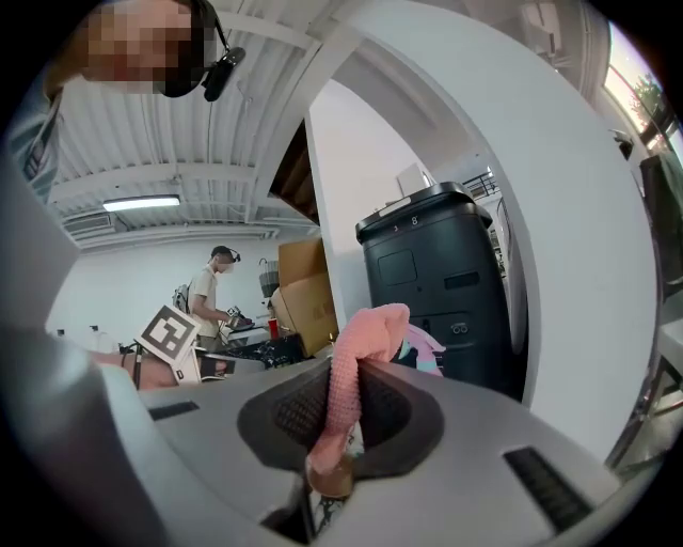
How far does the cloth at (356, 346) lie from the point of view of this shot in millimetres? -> 99 millimetres from the camera.
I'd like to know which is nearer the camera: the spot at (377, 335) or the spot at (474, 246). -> The spot at (377, 335).
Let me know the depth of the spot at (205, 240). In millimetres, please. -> The spot at (205, 240) sits about 2649 millimetres away.
